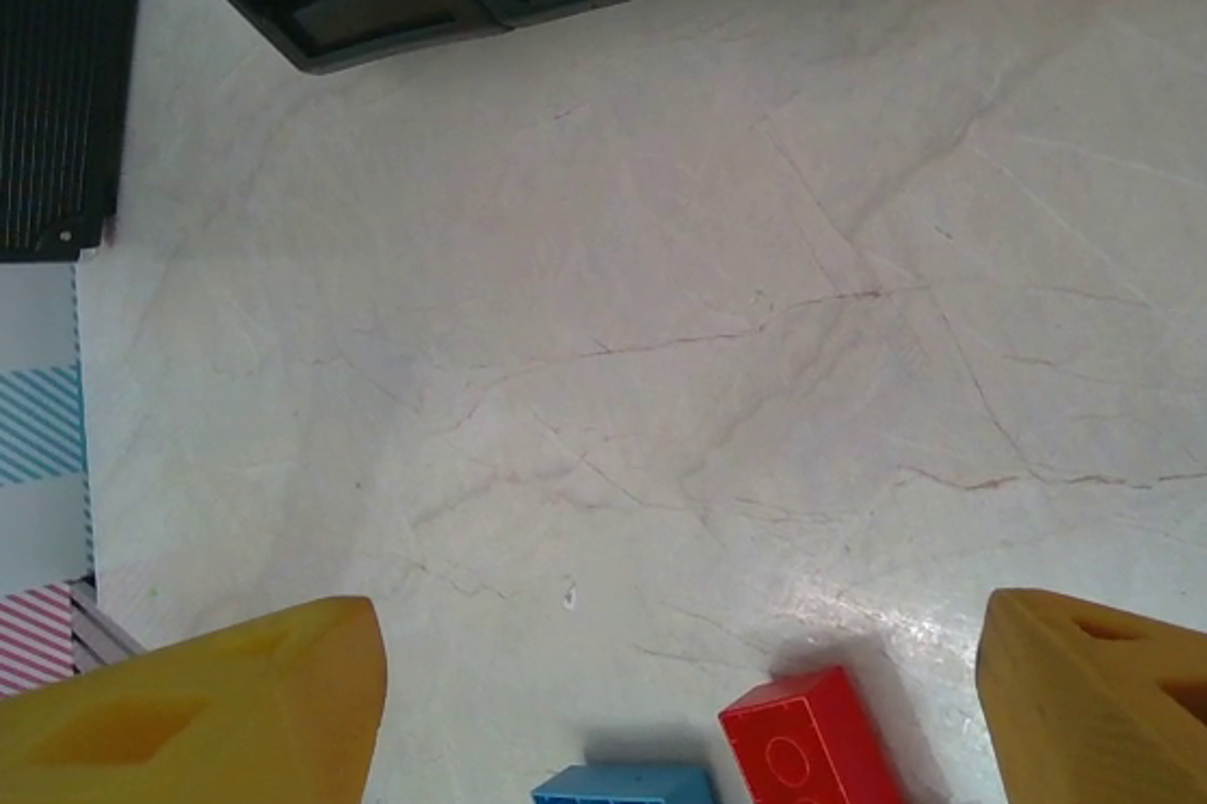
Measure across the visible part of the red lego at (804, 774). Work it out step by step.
Physical size ≈ 3.7 cm
Edges: (754, 795), (880, 743)
Size in pixels = √((880 − 754)² + (795 − 743)²) = 136 px
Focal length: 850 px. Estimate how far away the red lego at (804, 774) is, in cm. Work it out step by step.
Depth = focal length × physical size / size in pixels = 850 × 3.7 / 136 = 23.1 cm
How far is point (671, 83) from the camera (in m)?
0.254
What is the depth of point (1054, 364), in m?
0.191
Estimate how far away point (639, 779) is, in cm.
26.7
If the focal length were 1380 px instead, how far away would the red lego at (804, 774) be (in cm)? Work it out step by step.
Depth = focal length × physical size / size in pixels = 1380 × 3.7 / 136 = 37.5 cm
